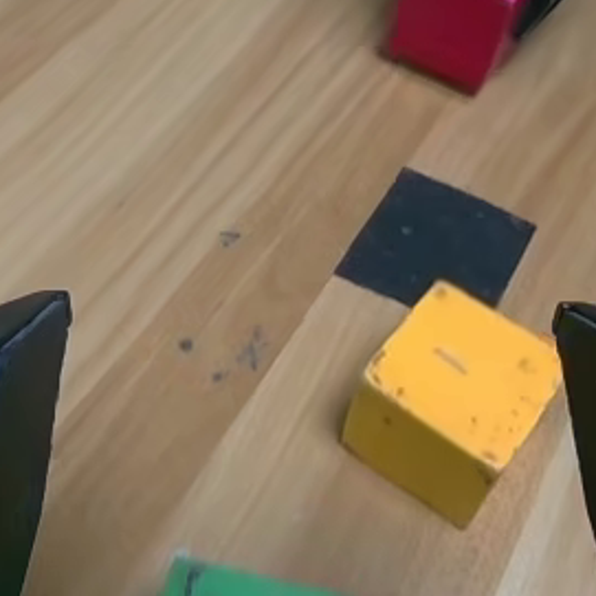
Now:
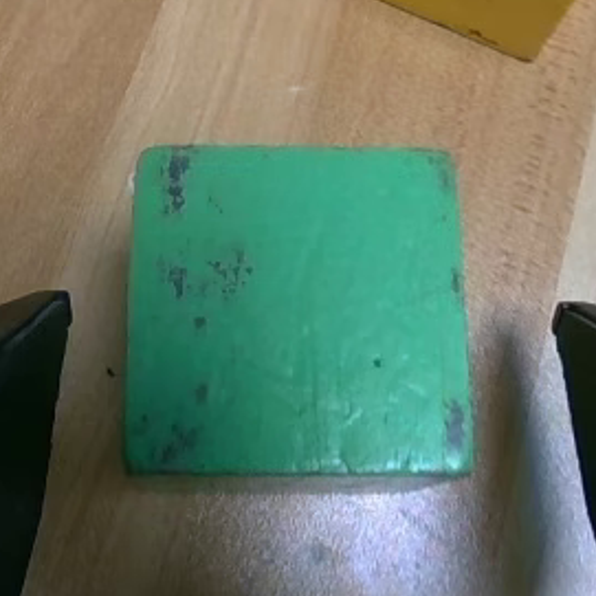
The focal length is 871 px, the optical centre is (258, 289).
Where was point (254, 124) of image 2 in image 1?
[262, 534]
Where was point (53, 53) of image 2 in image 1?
[144, 457]
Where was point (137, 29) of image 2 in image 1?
[202, 451]
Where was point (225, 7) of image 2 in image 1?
[263, 448]
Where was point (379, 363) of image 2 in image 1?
out of view
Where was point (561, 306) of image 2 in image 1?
out of view
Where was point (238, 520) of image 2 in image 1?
out of view
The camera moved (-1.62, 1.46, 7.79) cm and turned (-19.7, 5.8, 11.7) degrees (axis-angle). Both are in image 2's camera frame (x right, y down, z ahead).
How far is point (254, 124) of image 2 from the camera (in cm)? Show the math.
Same point in image 1: (262, 534)
Lens distortion: small
Without the rotation = (262, 534) rotated by (19.7, -5.8, -11.7) degrees = (193, 234)
Parallax in y = 234 - 124 = 110 px
Pixels from centre = 234 - 289 = -55 px
Depth = (focal length · move down - pixels from centre · move ahead) / parallax = (871 · 1.46 - (-55) · 7.79) / 110 = (1271.66 - (-428.45)) / 110 = 1700.11 / 110 = 15.5 cm
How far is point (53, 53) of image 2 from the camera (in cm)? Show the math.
Same point in image 1: (144, 457)
Lens distortion: small
Without the rotation = (144, 457) rotated by (19.7, -5.8, -11.7) degrees = (61, 186)
Parallax in y = 186 - 53 = 133 px
Pixels from centre = 186 - 289 = -103 px
Depth = (focal length · move down - pixels from centre · move ahead) / parallax = (871 · 1.46 - (-103) · 7.79) / 133 = (1271.66 - (-802.37)) / 133 = 2074.03 / 133 = 15.6 cm
